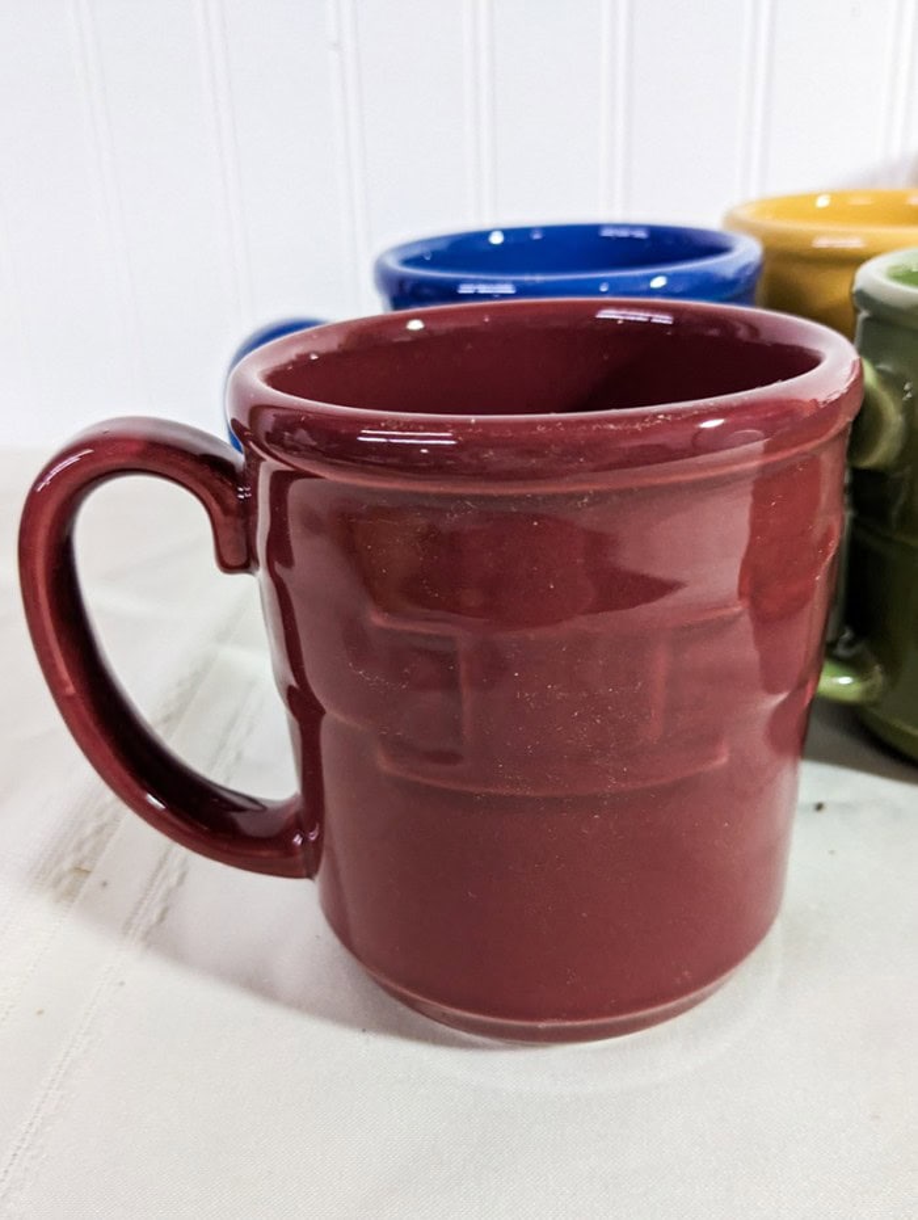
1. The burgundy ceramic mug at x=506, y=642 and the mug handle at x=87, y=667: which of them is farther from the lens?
The mug handle
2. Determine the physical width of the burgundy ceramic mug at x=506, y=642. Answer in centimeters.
11.6cm
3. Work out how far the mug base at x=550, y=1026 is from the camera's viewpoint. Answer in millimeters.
279mm
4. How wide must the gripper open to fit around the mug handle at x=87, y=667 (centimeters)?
3.8cm
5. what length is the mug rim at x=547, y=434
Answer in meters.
0.086m
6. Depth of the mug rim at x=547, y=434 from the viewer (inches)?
9.3in
